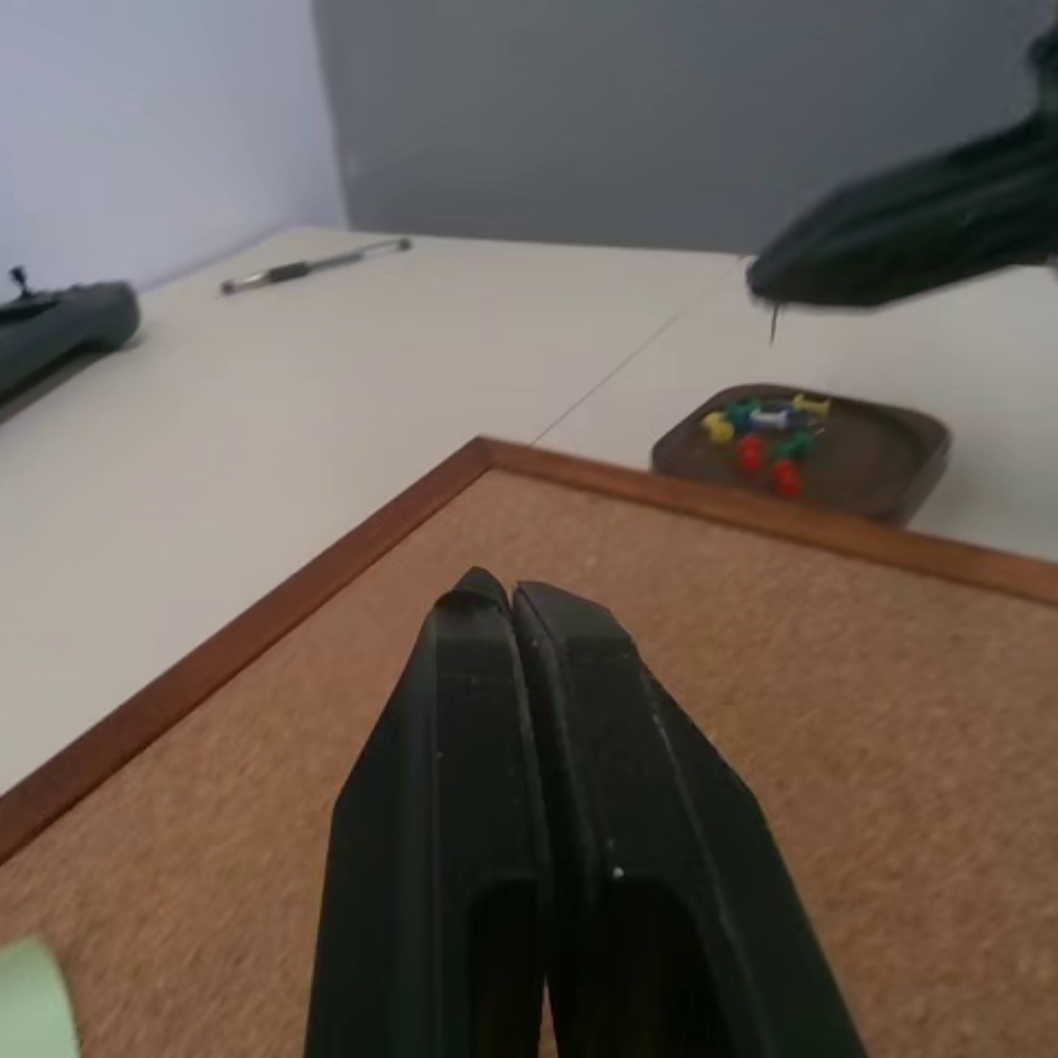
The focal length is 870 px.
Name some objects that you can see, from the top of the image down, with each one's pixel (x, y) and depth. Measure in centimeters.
1. colorful push pin: [719, 430]; 32.8 cm
2. colorful push pin: [799, 446]; 31.4 cm
3. colorful push pin: [752, 450]; 31.3 cm
4. brown tray: [869, 459]; 30.6 cm
5. colorful push pin: [787, 474]; 29.8 cm

